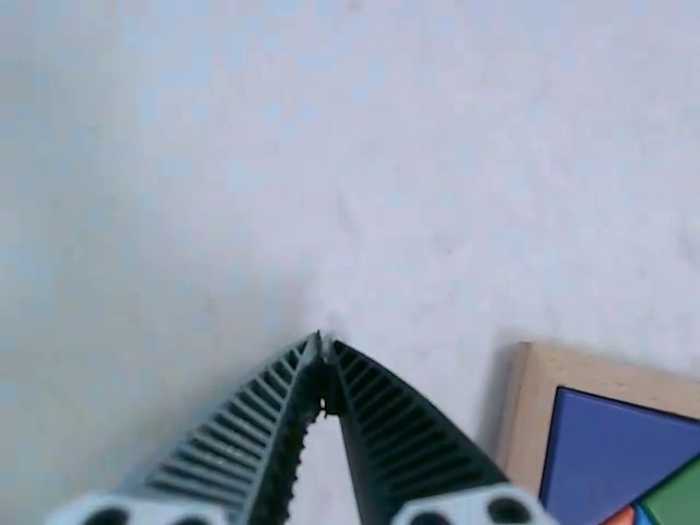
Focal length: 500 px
**Question:** Distance of point (x=95, y=217) from the lens (cm)?
**Answer:** around 13.2cm

**Question:** Depth reading at point (x=313, y=471) (cm)?
**Answer:** around 12.6cm

**Question:** Which sits in front relative to the camera, point (x=226, y=459) or point (x=546, y=126)?
**Answer:** point (x=226, y=459)

**Question:** Based on this photo, what's the distance between point (x=226, y=459) and point (x=95, y=217) (cm)?
**Answer:** around 7.7cm

**Question:** Range to point (x=337, y=126) (cm)?
**Answer:** around 14.0cm

**Question:** Please tell me the depth of point (x=277, y=164) as seen from the camera. (Unit: cm)
**Answer:** around 13.7cm

